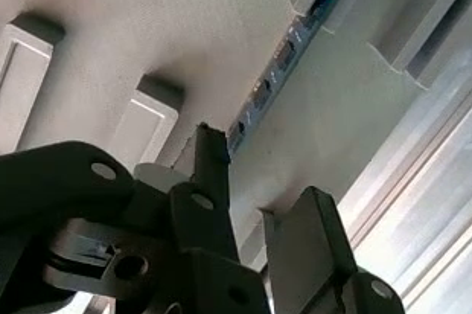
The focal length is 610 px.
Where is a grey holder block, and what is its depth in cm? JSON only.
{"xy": [437, 20], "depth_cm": 18.3}
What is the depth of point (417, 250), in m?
0.255
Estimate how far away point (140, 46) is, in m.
0.211
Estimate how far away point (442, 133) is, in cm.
22.8
